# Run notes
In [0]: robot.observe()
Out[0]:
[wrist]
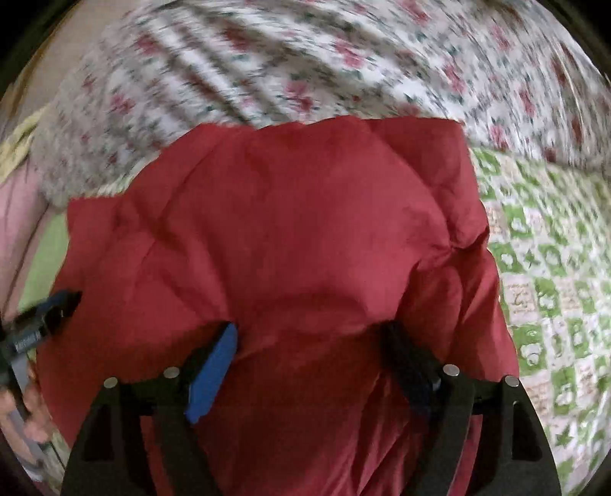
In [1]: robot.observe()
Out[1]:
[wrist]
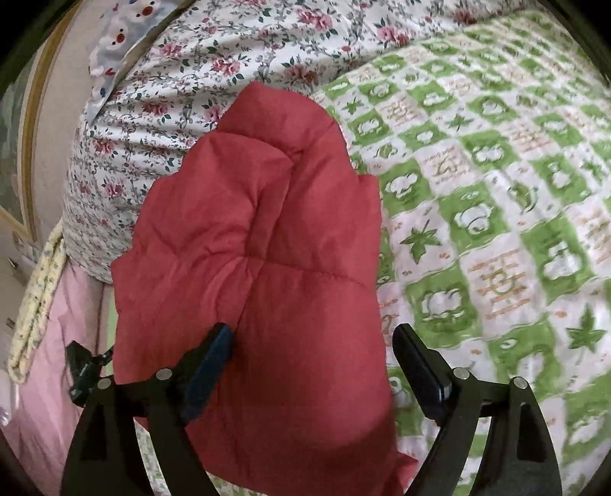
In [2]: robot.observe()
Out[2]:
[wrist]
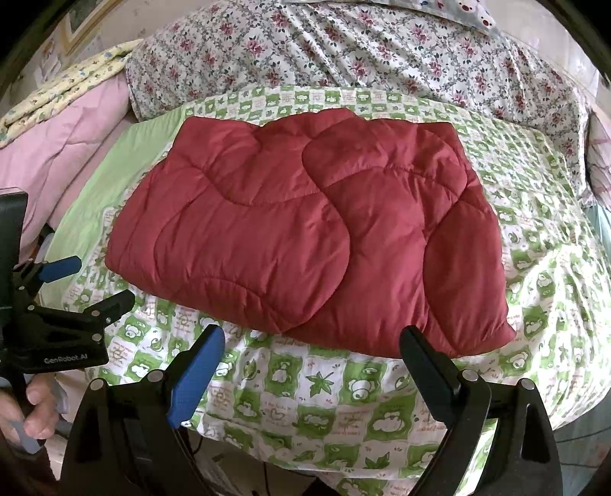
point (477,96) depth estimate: 16.1 inches.
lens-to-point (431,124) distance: 10.1 inches.
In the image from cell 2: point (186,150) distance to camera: 11.5 inches.
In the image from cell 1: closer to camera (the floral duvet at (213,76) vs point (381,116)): Point (381,116).
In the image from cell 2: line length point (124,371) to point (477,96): 37.9 inches.
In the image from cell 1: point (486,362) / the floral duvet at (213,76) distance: 16.7 inches.
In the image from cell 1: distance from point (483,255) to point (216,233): 6.5 inches.
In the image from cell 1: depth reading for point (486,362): 3.4 inches.
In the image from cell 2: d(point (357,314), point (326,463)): 5.9 inches.
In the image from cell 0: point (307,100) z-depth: 9.9 inches.
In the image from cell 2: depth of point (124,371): 8.1 inches.
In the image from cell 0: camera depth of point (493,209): 7.9 inches.
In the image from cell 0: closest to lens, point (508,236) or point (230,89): Point (508,236).
